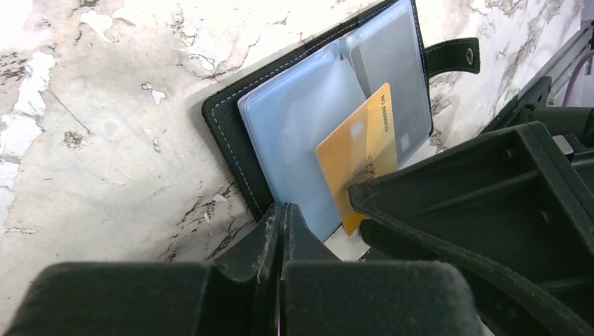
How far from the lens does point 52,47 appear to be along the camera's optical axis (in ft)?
0.295

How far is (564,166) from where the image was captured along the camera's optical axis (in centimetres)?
11.2

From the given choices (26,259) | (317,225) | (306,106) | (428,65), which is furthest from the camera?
(428,65)

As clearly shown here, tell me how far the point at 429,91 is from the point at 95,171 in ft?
0.648

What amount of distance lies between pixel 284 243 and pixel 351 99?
9.5 centimetres

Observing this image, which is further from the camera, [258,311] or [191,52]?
[191,52]

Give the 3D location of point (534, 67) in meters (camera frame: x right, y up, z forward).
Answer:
(0.289, 0.128, 0.369)

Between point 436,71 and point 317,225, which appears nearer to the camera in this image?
point 317,225

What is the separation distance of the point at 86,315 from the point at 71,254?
94 millimetres

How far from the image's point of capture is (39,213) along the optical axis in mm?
95

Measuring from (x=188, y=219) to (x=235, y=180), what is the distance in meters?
0.026

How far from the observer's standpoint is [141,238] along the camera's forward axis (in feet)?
0.381

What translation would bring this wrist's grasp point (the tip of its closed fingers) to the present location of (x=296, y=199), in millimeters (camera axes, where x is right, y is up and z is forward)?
(6, 5, 3)

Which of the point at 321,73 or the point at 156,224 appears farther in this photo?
the point at 321,73

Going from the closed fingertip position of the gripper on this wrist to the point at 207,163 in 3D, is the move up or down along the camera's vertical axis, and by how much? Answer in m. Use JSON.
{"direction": "up", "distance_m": 0.022}

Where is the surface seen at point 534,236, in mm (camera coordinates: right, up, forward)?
(91, -25, 116)

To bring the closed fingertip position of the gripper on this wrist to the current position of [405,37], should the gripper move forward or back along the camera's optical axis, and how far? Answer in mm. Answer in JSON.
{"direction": "forward", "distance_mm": 29}

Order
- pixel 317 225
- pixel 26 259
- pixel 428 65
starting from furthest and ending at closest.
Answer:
pixel 428 65
pixel 317 225
pixel 26 259

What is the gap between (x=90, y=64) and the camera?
9.7cm

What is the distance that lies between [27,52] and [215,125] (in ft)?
0.191

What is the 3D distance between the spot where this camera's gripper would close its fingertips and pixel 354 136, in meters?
0.056

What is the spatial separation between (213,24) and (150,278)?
0.367 ft

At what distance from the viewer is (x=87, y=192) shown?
0.336 feet

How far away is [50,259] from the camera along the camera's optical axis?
99 mm

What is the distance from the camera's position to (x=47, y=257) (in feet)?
0.324

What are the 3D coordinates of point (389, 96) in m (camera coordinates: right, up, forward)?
(0.053, 0.044, 0.180)

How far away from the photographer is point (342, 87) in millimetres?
154
